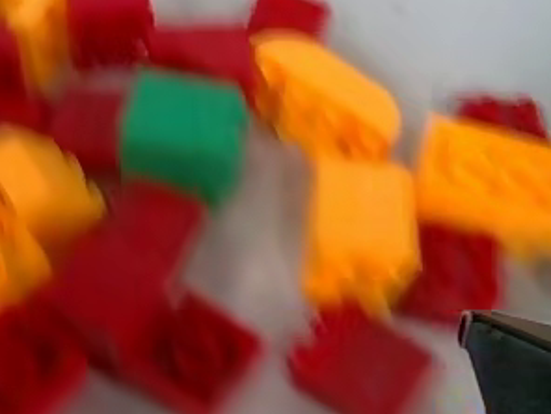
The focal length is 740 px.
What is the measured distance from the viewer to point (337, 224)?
0.214 meters

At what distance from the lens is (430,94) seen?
287 mm

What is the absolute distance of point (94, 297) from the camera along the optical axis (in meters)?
0.185

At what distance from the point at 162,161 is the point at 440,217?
3.38 inches

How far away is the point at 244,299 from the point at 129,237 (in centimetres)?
4.1

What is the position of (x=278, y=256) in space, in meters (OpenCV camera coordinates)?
(0.000, 0.016, 0.232)

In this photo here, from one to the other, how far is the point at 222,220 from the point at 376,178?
1.95 inches

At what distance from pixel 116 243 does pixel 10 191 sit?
3.4 cm

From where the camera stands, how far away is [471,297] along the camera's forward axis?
0.719 feet

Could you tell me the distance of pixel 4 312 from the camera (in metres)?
0.181

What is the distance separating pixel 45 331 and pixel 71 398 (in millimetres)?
23

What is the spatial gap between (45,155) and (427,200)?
0.115 metres

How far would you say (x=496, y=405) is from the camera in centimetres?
9.8

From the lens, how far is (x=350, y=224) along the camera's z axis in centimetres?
21.5

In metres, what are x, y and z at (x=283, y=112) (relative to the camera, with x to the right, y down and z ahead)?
(0.002, -0.031, 0.254)

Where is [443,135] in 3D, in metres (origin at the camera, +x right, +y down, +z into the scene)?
(0.053, -0.022, 0.246)

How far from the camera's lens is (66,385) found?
0.177m

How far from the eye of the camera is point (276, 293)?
0.734 feet
